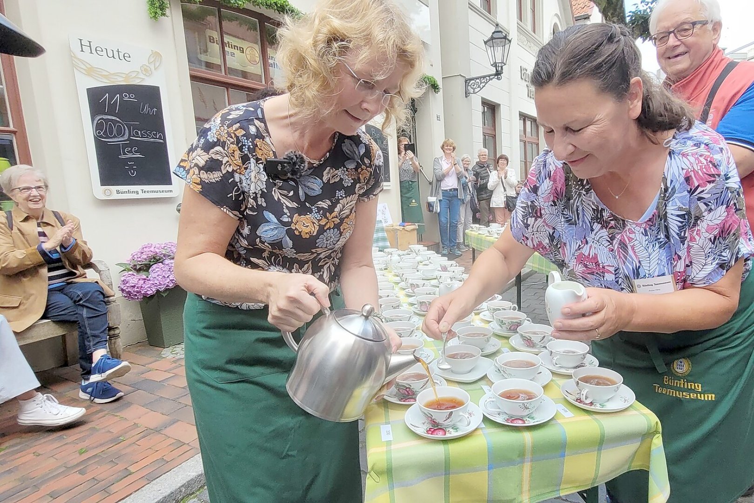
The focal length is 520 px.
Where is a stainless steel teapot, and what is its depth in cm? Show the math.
Position in the image: (342, 364)
Edges: (299, 405), (383, 325)
Apparent size = sqrt((383 - 299)**2 + (405 - 325)**2) = 116 px
True size ~ 21.4 cm
Depth = focal length * true size / apparent size = 520 * 21.4 / 116 = 95.9 cm
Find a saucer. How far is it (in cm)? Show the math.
Position in the image: (515, 421)
Edges: (481, 411), (554, 415)
Apparent size = sqrt((554 - 481)**2 + (415 - 411)**2) = 73 px
True size ~ 14.3 cm
Depth = focal length * true size / apparent size = 520 * 14.3 / 73 = 101.9 cm
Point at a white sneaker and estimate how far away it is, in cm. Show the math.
Position in the image: (47, 411)
Edges: (18, 411), (84, 413)
Apparent size = sqrt((84 - 18)**2 + (413 - 411)**2) = 66 px
True size ~ 26.1 cm
Depth = focal length * true size / apparent size = 520 * 26.1 / 66 = 205.6 cm
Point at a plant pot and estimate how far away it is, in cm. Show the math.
Position in the image: (164, 317)
Edges: (160, 347), (169, 289)
Apparent size = sqrt((169 - 160)**2 + (347 - 289)**2) = 59 px
True size ~ 31.5 cm
Depth = focal length * true size / apparent size = 520 * 31.5 / 59 = 277.6 cm
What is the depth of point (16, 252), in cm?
222.8
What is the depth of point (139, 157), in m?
2.87
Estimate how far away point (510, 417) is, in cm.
102.6
